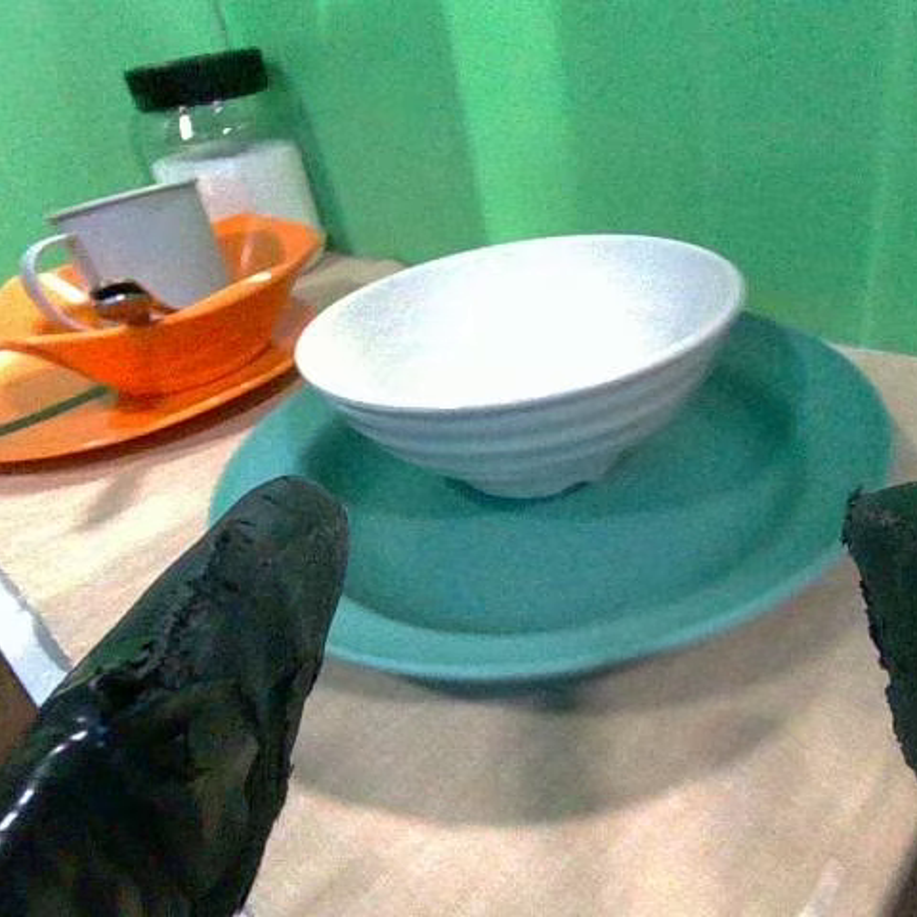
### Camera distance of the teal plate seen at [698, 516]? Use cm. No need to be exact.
24 centimetres

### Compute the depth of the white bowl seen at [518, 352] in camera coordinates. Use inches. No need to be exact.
13 inches

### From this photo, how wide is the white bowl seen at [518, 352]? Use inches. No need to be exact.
5 inches

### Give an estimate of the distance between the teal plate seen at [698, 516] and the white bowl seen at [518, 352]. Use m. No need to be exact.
0.12 metres

